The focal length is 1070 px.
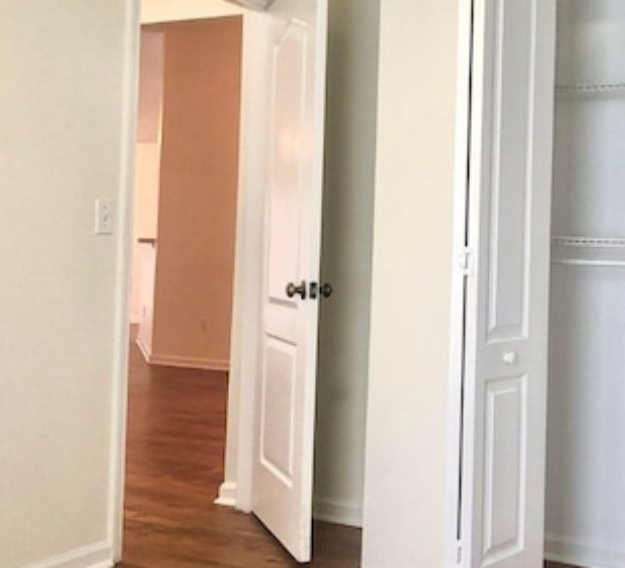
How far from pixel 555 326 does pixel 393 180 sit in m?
0.96

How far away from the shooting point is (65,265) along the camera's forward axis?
3.79 metres

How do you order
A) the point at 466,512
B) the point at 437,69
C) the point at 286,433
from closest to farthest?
the point at 466,512 < the point at 437,69 < the point at 286,433

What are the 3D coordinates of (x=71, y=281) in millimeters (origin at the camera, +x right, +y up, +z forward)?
(-823, 4, 3819)

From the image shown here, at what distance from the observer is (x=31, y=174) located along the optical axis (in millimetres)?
3653

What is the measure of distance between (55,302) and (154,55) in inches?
280

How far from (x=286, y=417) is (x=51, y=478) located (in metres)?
0.92

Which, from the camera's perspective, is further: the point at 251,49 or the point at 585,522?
the point at 251,49

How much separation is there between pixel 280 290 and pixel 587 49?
153 centimetres

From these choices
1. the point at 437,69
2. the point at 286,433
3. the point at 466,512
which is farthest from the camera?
the point at 286,433

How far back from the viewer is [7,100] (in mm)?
3562

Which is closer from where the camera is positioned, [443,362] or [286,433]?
[443,362]

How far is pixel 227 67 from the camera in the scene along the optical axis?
929cm

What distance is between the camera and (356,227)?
4.67m

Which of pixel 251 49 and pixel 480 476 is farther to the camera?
pixel 251 49

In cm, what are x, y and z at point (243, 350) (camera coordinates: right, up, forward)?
(-30, -30, 481)

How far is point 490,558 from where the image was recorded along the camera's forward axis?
3.12 meters

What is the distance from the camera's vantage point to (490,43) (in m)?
3.05

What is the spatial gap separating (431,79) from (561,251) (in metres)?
0.95

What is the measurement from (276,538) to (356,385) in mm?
758

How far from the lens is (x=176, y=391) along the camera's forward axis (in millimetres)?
8285

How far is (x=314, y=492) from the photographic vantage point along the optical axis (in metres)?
4.76

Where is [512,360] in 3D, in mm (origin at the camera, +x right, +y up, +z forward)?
(606, -233, 3188)
